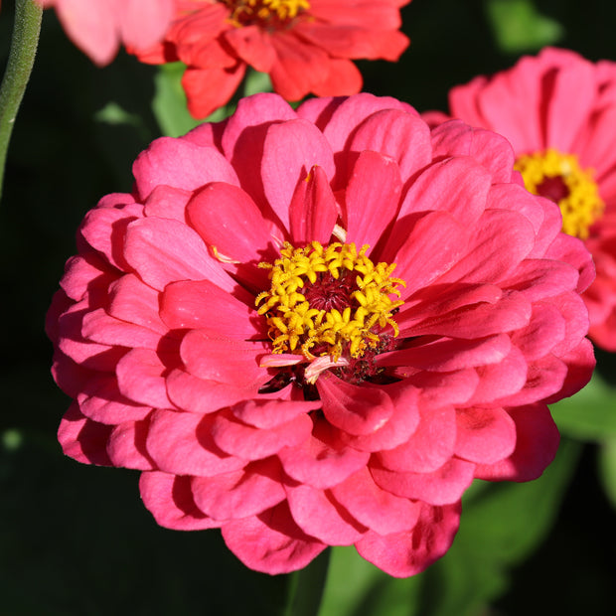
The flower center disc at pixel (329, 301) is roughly 23mm across.
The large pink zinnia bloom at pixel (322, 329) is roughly 78mm across.
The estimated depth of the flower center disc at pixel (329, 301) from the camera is 199mm.
